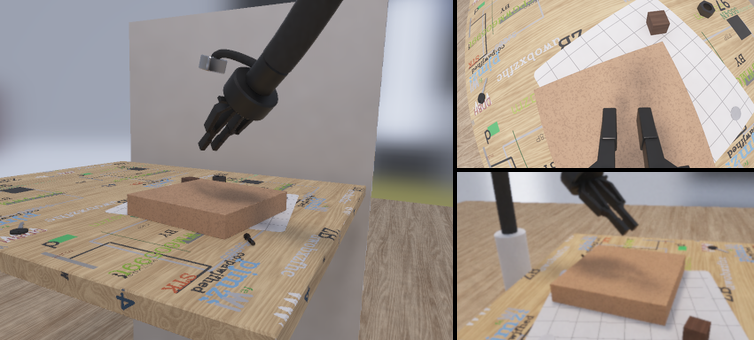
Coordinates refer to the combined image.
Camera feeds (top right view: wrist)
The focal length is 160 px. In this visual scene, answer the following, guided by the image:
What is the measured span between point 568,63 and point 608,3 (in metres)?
0.15

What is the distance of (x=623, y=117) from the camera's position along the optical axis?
0.20 meters

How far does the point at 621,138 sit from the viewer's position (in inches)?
7.72

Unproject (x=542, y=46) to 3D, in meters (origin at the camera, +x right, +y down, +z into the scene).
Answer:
(-0.121, -0.071, 0.290)

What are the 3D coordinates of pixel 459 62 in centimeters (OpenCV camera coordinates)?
(-178.7, -26.9, 142.7)

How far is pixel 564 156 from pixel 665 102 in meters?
0.15

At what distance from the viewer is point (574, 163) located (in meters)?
0.19

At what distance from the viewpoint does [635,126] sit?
0.20 m

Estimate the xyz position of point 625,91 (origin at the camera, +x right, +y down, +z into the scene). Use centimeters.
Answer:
(2.7, 1.0, 21.1)

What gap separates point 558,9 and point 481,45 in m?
0.22

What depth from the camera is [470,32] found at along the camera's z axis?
1.125 feet

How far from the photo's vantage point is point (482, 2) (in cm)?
37.5

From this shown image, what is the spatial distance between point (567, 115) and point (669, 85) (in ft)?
0.47

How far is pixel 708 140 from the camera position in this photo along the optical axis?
212 mm

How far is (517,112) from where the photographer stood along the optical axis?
261 mm

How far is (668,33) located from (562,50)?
19.2 cm

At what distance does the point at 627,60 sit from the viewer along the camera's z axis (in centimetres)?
22.3
